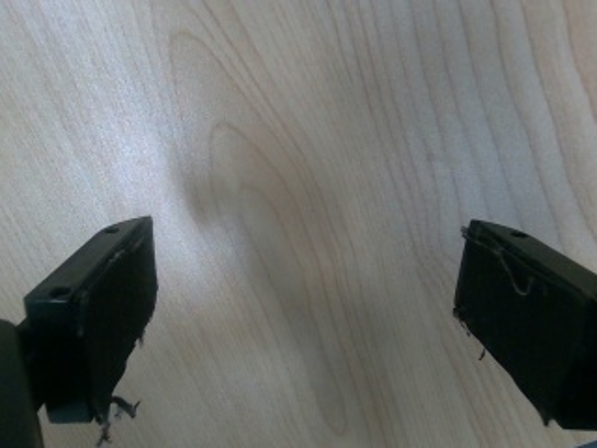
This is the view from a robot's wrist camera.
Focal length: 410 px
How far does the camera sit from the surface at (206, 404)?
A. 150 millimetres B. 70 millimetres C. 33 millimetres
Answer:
A
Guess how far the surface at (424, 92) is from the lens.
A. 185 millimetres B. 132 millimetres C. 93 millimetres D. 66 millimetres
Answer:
B
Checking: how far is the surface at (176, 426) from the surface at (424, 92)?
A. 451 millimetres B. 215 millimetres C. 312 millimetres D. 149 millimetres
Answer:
D
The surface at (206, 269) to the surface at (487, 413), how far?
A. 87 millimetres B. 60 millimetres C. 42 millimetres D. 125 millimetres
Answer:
D
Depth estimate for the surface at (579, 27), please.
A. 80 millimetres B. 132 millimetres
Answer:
B
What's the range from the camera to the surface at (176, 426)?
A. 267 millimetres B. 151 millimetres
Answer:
B
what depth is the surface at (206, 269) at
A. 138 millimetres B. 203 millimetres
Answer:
A
